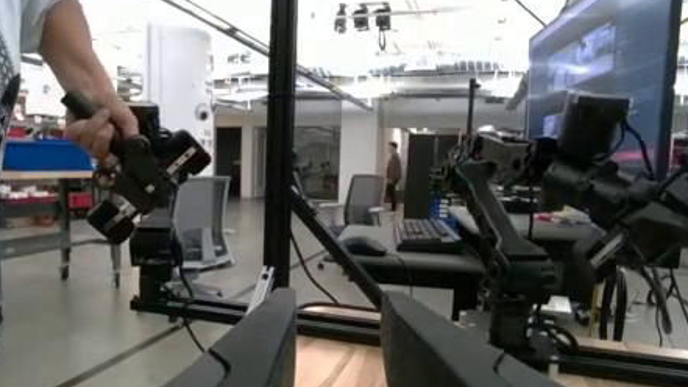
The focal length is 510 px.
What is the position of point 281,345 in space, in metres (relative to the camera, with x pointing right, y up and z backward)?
(-0.010, -0.024, -0.078)

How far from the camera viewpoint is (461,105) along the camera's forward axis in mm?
5260

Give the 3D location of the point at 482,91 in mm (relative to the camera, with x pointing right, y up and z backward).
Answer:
(1342, 992, -5215)

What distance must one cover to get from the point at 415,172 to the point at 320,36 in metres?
1.691

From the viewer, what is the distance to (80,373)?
240.0 centimetres

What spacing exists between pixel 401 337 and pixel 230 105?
507.2 cm

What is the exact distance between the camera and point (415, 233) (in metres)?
1.395

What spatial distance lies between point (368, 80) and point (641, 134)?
4.357 meters

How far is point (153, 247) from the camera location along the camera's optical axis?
862 mm

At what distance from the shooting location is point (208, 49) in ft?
11.855

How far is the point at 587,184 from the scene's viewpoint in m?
0.595

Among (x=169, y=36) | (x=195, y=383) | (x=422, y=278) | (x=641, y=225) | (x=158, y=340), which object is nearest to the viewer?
(x=195, y=383)

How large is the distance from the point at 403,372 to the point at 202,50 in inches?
149.80

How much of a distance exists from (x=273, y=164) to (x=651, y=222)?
1.629 ft

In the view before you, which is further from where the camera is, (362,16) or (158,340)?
(362,16)

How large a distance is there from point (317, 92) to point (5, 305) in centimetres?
335.9

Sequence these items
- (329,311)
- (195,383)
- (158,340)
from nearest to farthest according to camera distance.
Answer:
(195,383) < (329,311) < (158,340)

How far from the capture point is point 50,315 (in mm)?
3244

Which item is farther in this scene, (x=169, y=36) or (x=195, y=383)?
(x=169, y=36)

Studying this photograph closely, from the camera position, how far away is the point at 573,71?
4.216ft

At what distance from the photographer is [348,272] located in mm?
786

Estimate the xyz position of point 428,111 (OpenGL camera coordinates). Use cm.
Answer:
(82.7, 81.3, -527.7)

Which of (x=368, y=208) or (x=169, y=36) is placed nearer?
(x=169, y=36)
